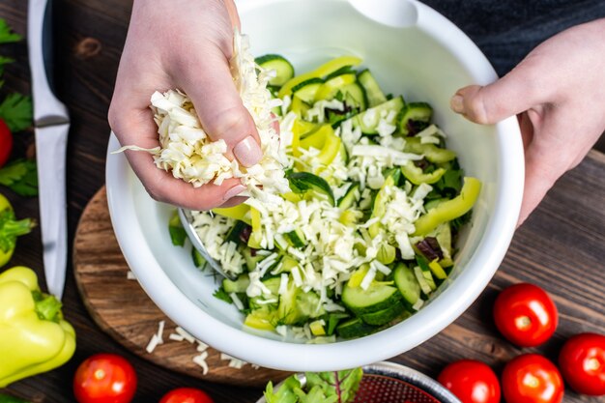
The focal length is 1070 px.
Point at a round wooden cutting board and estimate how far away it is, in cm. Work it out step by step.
Location: (137, 306)
Edge pixels: (75, 241), (263, 386)
Size in the image = sqrt((263 - 75)^2 + (386 - 241)^2) = 237 px
True size: about 16.2 cm
Depth = focal length * true size / size in the image = 1070 * 16.2 / 237 = 73.1 cm
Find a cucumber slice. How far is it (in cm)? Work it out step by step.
Location: (370, 298)
Edge pixels: (342, 300), (400, 296)
Size in the image = sqrt((400 - 342)^2 + (300 - 296)^2) = 58 px
True size: about 3.4 cm
Depth = focal length * true size / size in the image = 1070 * 3.4 / 58 = 62.7 cm
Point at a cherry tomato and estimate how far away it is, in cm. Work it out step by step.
Location: (525, 315)
Edge pixels: (500, 293), (549, 336)
Size in the image = sqrt((549 - 500)^2 + (336 - 293)^2) = 65 px
True size: about 4.4 cm
Depth = focal length * true size / size in the image = 1070 * 4.4 / 65 = 72.4 cm
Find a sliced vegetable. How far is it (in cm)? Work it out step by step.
Location: (449, 208)
Edge pixels: (414, 234), (480, 185)
Size in the image = sqrt((480 - 414)^2 + (234 - 185)^2) = 82 px
True size: about 4.9 cm
Depth = focal length * true size / size in the image = 1070 * 4.9 / 82 = 63.9 cm
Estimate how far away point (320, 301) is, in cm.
63.9
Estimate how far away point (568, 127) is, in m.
0.639
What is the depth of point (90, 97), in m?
0.777
